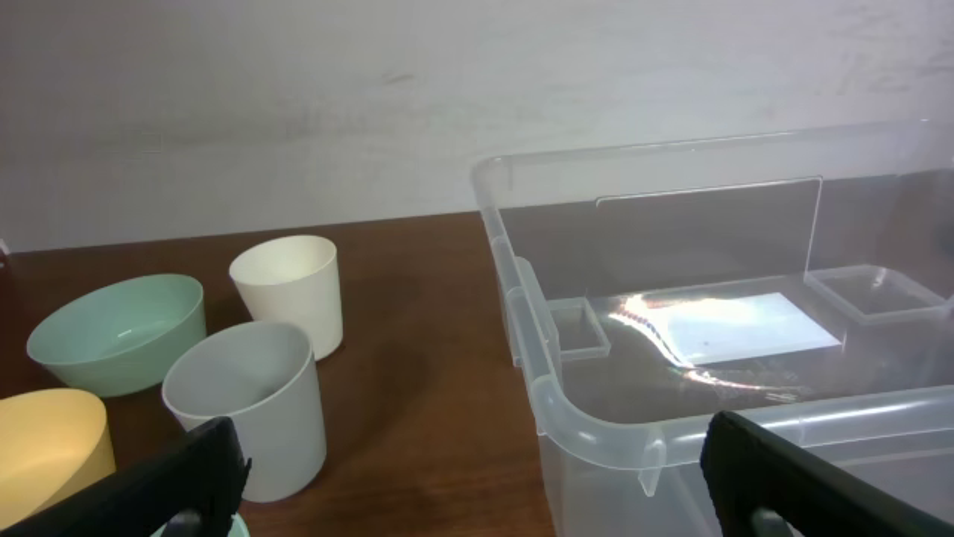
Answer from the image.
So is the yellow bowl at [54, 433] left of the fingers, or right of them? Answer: Left
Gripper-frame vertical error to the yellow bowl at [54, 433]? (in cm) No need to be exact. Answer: Down by 15 cm
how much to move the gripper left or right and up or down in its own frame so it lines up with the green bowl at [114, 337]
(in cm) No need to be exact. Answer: Left by 31 cm and down by 16 cm
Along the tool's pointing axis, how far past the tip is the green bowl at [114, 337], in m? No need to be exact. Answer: About 0.27 m
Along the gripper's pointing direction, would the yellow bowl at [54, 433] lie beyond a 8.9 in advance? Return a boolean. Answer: False
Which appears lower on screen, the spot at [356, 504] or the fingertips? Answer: The spot at [356, 504]
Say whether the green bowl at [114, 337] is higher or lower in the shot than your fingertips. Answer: Higher
